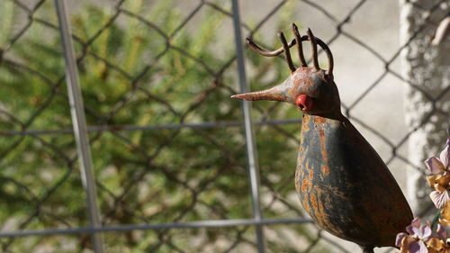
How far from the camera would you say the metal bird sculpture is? Around 1.23 m
